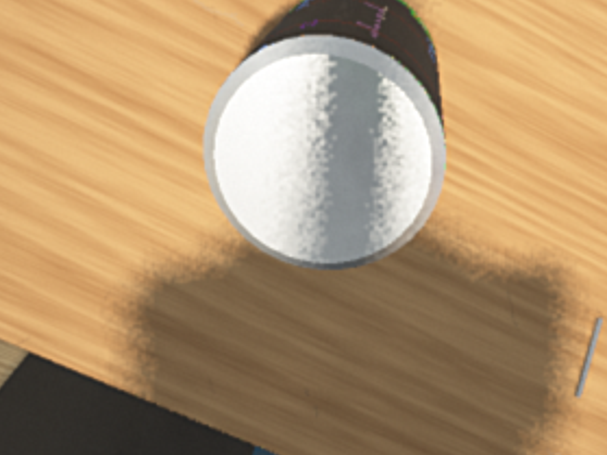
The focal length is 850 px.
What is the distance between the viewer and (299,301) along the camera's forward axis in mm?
385

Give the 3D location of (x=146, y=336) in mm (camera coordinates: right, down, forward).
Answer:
(-71, 50, 402)

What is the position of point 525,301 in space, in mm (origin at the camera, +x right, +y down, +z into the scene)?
(99, 33, 371)

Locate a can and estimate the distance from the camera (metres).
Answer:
(331, 131), 0.227 metres

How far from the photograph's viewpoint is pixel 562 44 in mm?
328

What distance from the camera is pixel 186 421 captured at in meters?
0.93

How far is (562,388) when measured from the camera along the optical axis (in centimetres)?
38.5

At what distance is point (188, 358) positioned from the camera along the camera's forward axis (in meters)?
0.40

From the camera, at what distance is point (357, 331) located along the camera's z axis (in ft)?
1.27

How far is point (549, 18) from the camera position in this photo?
0.33m

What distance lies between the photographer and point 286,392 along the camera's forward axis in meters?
0.40
